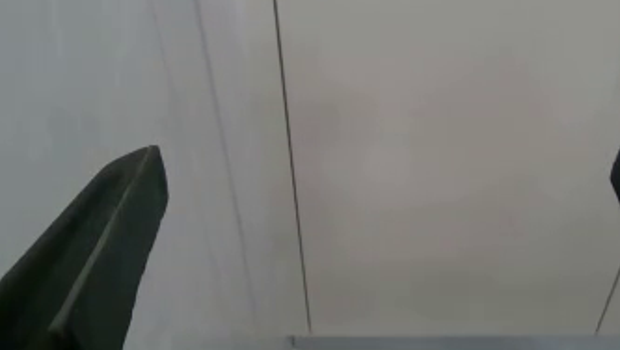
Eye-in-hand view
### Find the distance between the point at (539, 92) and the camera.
22.3 in.

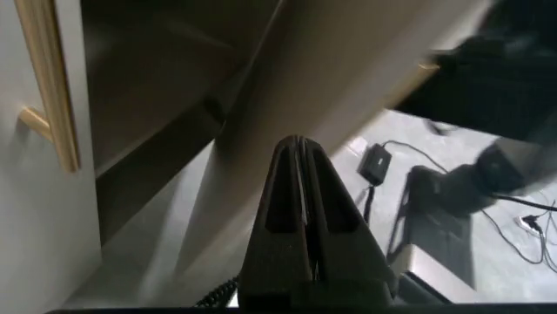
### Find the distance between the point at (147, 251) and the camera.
25.5 in.

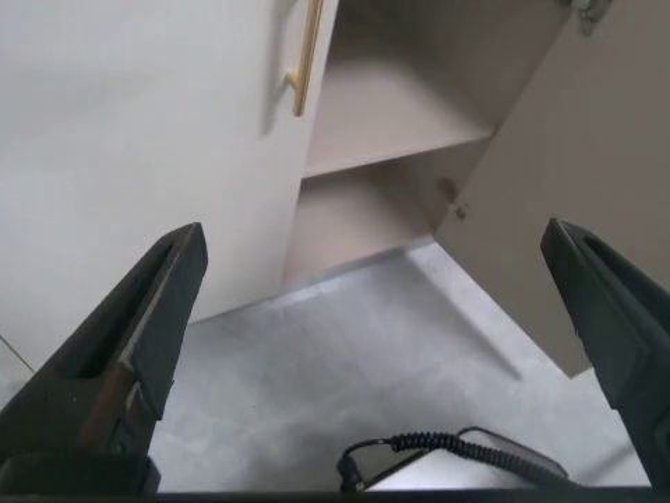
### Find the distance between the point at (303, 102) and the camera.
17.7 in.

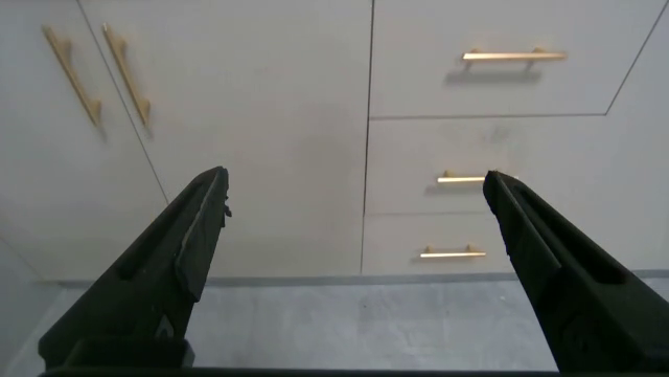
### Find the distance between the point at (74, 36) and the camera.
17.8 in.

